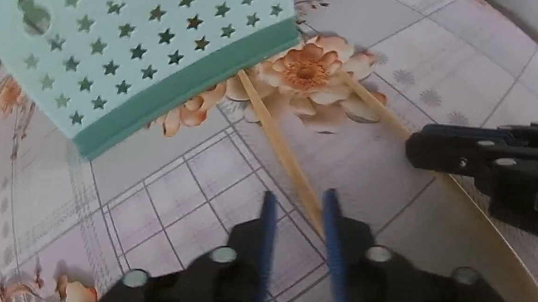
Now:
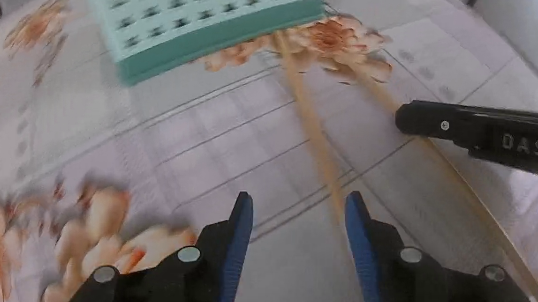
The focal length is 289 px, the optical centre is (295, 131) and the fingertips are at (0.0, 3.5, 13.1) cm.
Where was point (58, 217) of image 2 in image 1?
out of view
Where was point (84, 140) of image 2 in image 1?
[54, 225]
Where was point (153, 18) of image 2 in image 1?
[89, 89]
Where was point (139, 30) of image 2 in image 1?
[77, 106]
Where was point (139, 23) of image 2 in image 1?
[74, 98]
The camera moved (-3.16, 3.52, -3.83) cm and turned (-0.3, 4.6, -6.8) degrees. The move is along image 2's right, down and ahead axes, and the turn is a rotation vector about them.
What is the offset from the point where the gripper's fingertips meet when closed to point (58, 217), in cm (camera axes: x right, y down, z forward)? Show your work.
Match in image 1: out of view, so can't triangulate
Depth by eye ≈ 12.5 cm
Right of the camera ≈ -14.4 cm
Down from the camera ≈ 5.2 cm
From the fingertips = (right, down, depth) - fingertips = (-14.4, 5.2, 12.5) - (0.0, 3.5, 13.1) = (-14.4, 1.7, -0.6) cm
Between the fingers? no
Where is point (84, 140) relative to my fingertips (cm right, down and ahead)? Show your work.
Match in image 1: (54, 225)
Lens distortion: too large to triangulate
Depth by eye ≈ 15.7 cm
Right of the camera ≈ -14.3 cm
Down from the camera ≈ 0.6 cm
From the fingertips = (right, down, depth) - fingertips = (-14.3, 0.6, 15.7) - (0.0, 3.5, 13.1) = (-14.3, -2.9, 2.6) cm
Between the fingers? no
